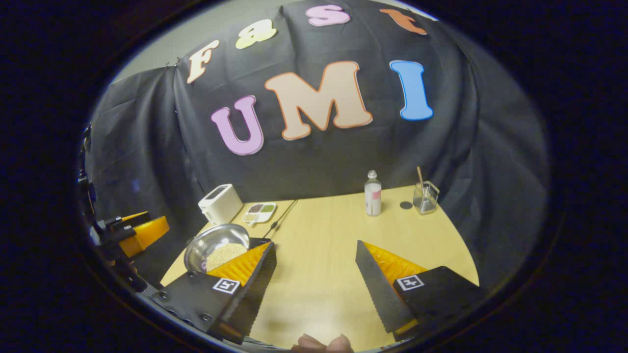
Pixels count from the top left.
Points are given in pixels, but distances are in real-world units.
How far is pixel (x=233, y=194) to pixel (x=288, y=204)?
31.6 centimeters
Tell me the distance between the camera and pixel (x=405, y=264).
8.8 centimeters
camera to pixel (x=339, y=66) distance pls
43.8 centimeters
Can you tell how far pixel (x=306, y=61) is from the camera?
44.3 centimeters
Estimate the true distance between pixel (x=318, y=106) and pixel (x=339, y=66).
21.2 centimeters
